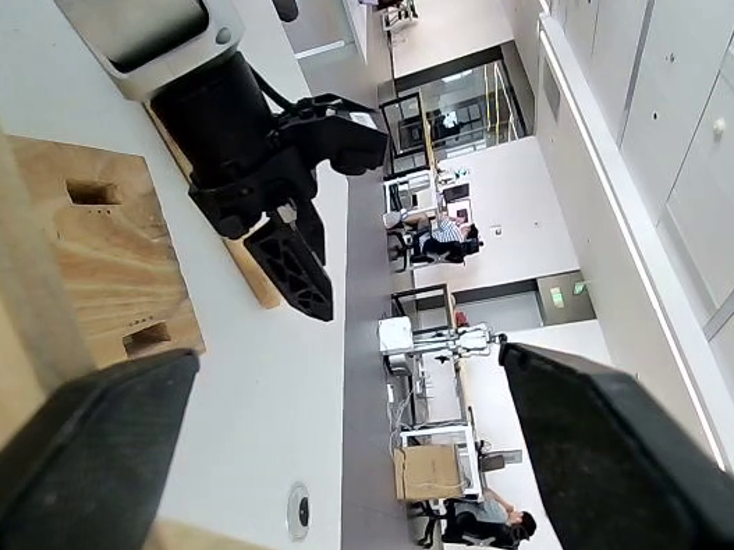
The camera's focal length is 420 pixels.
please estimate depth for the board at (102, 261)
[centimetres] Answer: 19.2 centimetres
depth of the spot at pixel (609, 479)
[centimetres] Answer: 6.1 centimetres
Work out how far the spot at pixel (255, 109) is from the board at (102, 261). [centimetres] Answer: 9.9 centimetres
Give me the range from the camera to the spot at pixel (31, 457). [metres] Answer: 0.052 metres
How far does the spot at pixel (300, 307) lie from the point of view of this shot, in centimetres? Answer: 24.6 centimetres
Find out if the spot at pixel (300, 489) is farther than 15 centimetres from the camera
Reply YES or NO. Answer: YES
